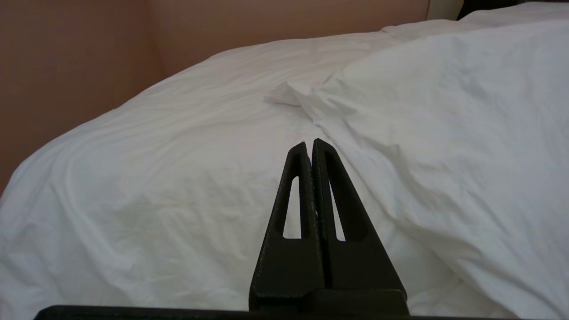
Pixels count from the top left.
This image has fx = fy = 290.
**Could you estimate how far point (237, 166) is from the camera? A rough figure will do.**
22 inches

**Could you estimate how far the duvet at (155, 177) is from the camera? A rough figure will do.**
23 inches

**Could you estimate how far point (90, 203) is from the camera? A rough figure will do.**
22 inches

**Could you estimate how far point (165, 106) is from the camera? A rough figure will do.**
35 inches

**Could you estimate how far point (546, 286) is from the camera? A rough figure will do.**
14 inches

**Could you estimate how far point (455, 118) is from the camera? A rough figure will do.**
20 inches

